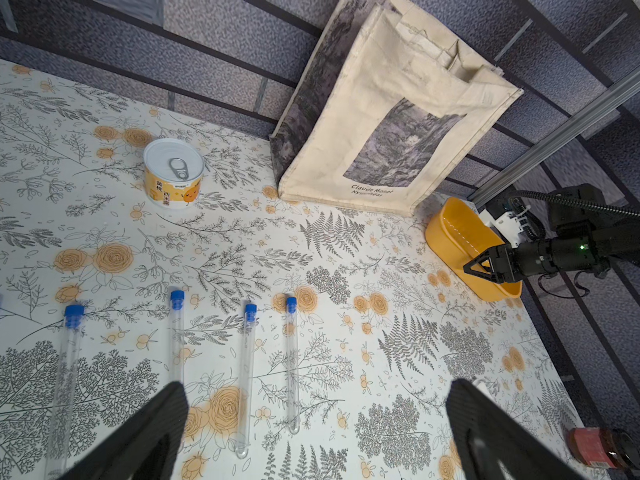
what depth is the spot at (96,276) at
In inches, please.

12.3

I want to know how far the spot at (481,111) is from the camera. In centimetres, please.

47.0

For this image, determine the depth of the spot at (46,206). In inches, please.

12.7

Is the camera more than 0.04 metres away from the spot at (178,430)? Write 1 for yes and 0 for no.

1

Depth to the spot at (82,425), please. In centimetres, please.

25.2

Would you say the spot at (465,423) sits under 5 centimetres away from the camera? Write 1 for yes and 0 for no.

0

